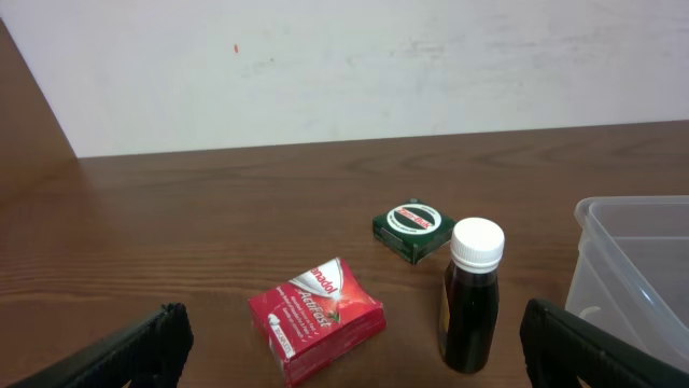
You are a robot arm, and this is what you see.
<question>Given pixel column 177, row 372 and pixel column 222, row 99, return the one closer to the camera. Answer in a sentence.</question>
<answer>Of pixel column 177, row 372 and pixel column 222, row 99, nearest the camera position is pixel column 177, row 372.</answer>
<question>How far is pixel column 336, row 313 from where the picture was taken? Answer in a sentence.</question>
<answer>The distance between the lens and pixel column 336, row 313 is 0.263 meters.</answer>
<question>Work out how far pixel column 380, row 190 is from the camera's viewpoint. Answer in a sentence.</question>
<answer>The depth at pixel column 380, row 190 is 0.474 meters.</answer>
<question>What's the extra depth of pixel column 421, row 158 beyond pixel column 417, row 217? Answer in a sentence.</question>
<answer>The depth gap between pixel column 417, row 217 and the farther pixel column 421, row 158 is 0.172 meters.</answer>
